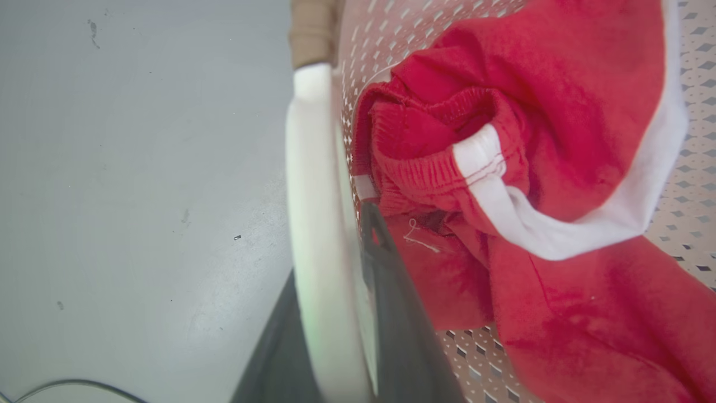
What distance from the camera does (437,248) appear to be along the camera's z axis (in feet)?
0.47

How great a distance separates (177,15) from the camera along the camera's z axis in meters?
0.35

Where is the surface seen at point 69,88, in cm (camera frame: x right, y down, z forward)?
(-39.1, -14.1, 35.0)

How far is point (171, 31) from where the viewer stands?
0.35 m

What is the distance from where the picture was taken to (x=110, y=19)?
34.8 cm

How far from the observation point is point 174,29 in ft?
1.17

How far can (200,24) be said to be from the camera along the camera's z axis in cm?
35.6

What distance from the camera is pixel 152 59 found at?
35.4 cm

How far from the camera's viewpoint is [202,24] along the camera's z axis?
1.167 feet

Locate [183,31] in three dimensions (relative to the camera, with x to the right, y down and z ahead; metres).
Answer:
(-0.231, -0.214, 0.355)

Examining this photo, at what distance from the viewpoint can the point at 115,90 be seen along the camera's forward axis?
0.35 m
